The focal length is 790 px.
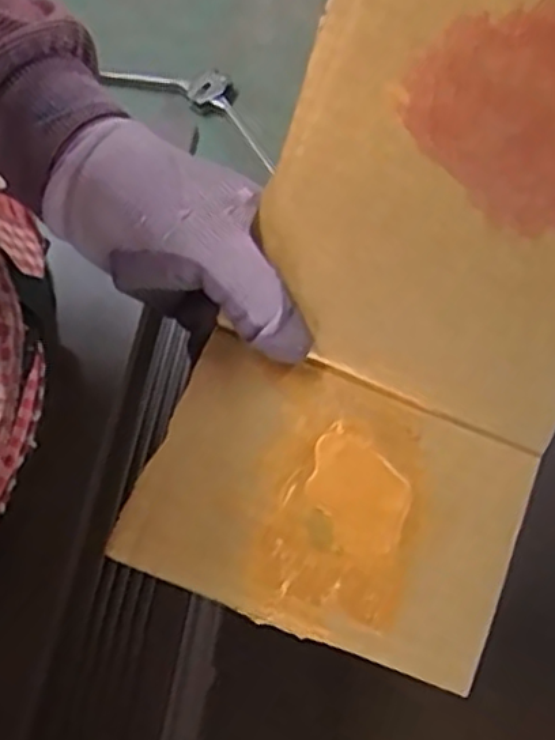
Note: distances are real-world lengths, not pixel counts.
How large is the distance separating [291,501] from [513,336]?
119 mm

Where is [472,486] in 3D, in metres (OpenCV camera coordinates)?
(0.085, 0.051, 0.340)

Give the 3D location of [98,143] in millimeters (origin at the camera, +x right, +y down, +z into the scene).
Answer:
(-74, -94, 334)

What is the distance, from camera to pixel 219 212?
1.057 ft

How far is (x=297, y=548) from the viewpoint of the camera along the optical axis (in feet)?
1.069

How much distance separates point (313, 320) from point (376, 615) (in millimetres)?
127

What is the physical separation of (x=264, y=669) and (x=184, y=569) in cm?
20.5

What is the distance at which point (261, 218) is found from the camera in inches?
13.24

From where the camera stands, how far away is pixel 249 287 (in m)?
0.322

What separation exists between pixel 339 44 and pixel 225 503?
195 millimetres

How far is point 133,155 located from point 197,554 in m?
0.168

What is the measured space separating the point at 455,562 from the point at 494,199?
0.505 feet

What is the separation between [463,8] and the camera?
0.315 metres

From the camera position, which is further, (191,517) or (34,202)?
(34,202)

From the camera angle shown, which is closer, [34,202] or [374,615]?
[374,615]

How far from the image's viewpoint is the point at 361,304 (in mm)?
342

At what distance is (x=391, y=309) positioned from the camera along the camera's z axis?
342 millimetres

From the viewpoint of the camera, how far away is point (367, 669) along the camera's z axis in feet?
1.580

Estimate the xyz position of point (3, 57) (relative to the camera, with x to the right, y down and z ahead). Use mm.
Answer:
(-113, -129, 334)

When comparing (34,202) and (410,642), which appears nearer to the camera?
(410,642)

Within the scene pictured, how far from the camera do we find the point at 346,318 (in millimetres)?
344
